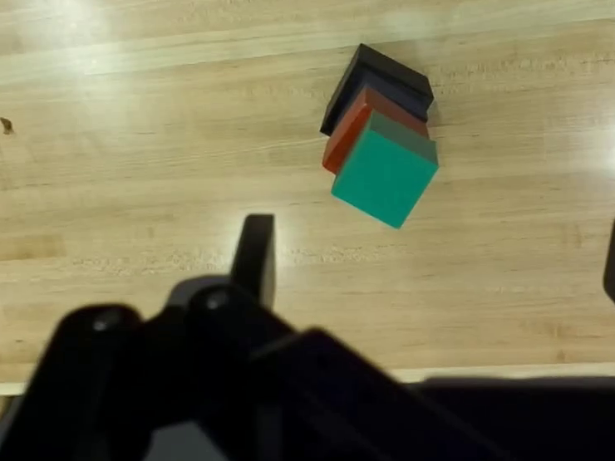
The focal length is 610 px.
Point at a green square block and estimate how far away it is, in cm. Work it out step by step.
Position in the image: (391, 164)
Opposite edges: (365, 212), (410, 129)
Size in pixels = sqrt((410 - 365)^2 + (212 - 129)^2) = 94 px
Real size ≈ 6.0 cm
Distance = focal length * real size / size in pixels = 610 * 6.0 / 94 = 38.9 cm
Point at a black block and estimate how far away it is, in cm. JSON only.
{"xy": [399, 82], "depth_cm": 46.5}
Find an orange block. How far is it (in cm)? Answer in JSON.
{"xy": [369, 101], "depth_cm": 39.6}
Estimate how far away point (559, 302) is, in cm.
59.2
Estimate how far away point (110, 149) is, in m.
0.58
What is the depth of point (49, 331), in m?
0.67
